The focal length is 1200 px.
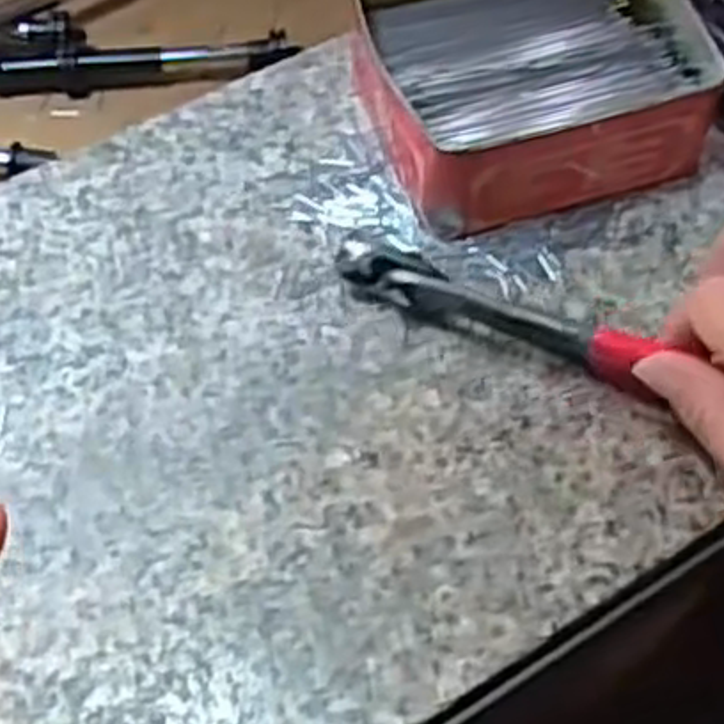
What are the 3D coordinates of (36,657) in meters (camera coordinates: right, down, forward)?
(-0.098, 0.089, 0.365)

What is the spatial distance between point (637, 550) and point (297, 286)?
15.3 centimetres

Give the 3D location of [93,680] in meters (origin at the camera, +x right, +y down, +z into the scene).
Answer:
(-0.080, 0.095, 0.361)

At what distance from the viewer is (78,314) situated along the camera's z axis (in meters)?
0.432

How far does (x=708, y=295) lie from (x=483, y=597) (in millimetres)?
116

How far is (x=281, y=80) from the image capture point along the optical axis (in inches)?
19.53

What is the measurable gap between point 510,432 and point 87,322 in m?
0.154

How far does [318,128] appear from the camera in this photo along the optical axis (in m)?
0.482

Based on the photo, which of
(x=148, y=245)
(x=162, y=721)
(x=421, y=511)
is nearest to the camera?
(x=162, y=721)

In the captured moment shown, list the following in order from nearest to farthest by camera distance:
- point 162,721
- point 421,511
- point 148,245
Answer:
1. point 162,721
2. point 421,511
3. point 148,245

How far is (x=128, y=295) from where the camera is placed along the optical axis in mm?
437

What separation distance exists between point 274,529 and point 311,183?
14.5 cm

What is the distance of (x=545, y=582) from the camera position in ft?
1.241

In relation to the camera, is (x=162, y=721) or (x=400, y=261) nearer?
(x=162, y=721)

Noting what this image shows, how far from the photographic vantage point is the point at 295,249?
0.447 metres

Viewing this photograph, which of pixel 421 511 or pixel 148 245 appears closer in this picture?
pixel 421 511

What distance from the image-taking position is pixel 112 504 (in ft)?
1.284

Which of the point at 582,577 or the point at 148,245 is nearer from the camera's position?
the point at 582,577

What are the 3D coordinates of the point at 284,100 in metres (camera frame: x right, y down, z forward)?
(-0.031, -0.106, 0.489)

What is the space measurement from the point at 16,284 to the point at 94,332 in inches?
1.45

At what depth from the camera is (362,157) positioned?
18.56 inches

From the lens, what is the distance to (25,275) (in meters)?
0.441

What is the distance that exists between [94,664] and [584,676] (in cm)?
74.7
